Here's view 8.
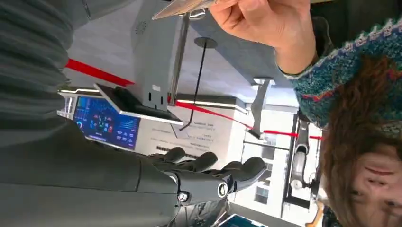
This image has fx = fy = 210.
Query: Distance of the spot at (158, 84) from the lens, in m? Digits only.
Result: 1.2
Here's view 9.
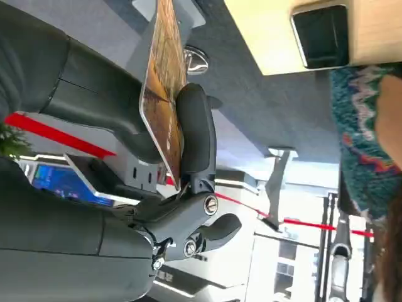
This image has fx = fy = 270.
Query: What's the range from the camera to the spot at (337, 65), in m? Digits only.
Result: 0.5
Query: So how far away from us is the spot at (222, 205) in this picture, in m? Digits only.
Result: 4.5
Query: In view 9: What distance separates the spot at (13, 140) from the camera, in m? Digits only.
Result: 2.4
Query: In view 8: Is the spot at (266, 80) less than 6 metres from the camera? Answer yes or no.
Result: yes
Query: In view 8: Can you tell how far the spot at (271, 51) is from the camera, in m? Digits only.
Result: 2.4
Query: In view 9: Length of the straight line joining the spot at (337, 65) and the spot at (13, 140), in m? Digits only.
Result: 2.8
